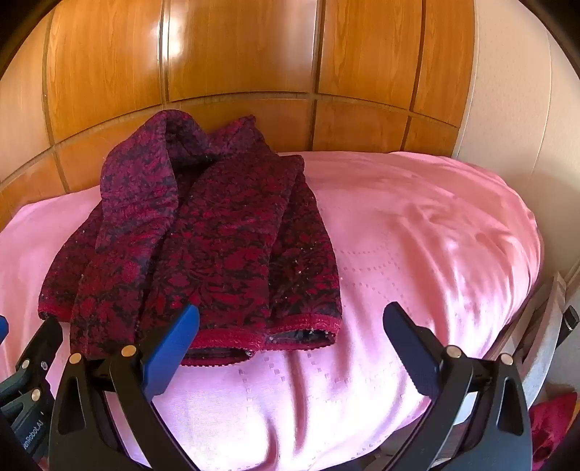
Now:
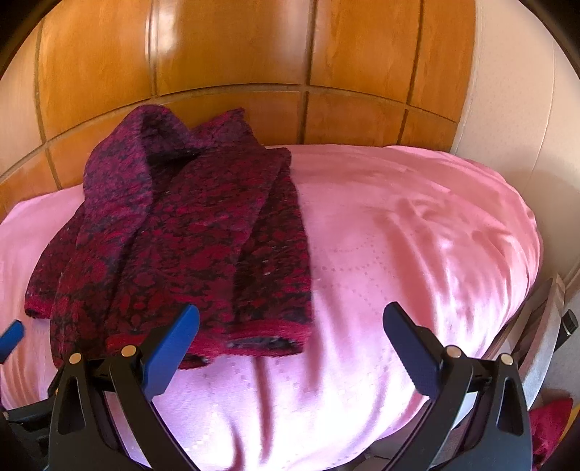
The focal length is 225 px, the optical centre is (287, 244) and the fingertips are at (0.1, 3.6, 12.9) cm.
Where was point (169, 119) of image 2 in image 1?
[189, 125]
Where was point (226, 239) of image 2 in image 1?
[257, 241]
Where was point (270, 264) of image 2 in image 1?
[300, 264]
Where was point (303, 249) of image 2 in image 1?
[329, 250]
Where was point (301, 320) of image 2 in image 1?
[333, 314]
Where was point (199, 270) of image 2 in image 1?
[235, 270]
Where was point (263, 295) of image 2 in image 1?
[298, 292]
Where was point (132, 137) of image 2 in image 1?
[157, 141]
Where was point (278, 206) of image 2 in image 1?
[300, 211]
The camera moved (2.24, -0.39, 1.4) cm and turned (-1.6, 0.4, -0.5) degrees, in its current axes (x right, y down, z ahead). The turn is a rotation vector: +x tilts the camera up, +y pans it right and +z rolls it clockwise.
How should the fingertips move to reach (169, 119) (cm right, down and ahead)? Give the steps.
In image 1: (189, 125)
Lens distortion: too large to triangulate
Depth ≈ 22.7 cm
Right of the camera ≈ -15.2 cm
Down from the camera ≈ -16.0 cm
From the fingertips = (right, down, depth) - fingertips = (-15.2, -16.0, 22.7) - (0.1, 3.6, 12.9) = (-15.3, -19.6, 9.8) cm
If I closed now, would that point be between the fingertips? no
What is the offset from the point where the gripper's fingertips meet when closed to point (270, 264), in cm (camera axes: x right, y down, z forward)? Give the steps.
In image 1: (300, 264)
Lens distortion: small
Without the rotation = (300, 264) rotated by (1.6, -0.4, 0.5) degrees = (298, 258)
Shift in x = 298 - 270 = 28 px
Pixels from centre = 298 - 287 = 11 px
Depth = (focal length · move right - pixels from centre · move ahead) / shift = (225 · 2.24 - 11 · 1.4) / 28 = (504 - 15.4) / 28 = 488.6 / 28 = 17.4 cm
Right of the camera = (x - centre x) · depth / focal length = (270 - 287) · 17.4 / 225 = -1.3 cm
Down from the camera = (y - centre y) · depth / focal length = (264 - 244) · 17.4 / 225 = 1.5 cm
From the fingertips = (right, down, depth) - fingertips = (-1.3, 1.5, 17.4) - (0.1, 3.6, 12.9) = (-1.4, -2.1, 4.5) cm
If I closed now, would that point be between the fingertips? no
